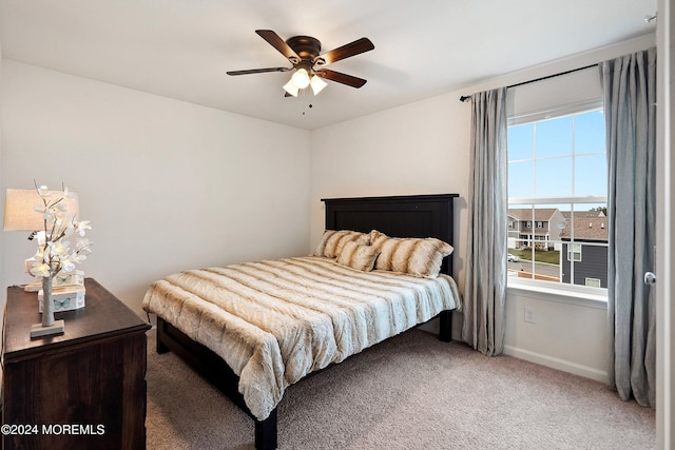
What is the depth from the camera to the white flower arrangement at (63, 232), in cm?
135.1
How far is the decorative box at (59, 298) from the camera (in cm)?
158.0
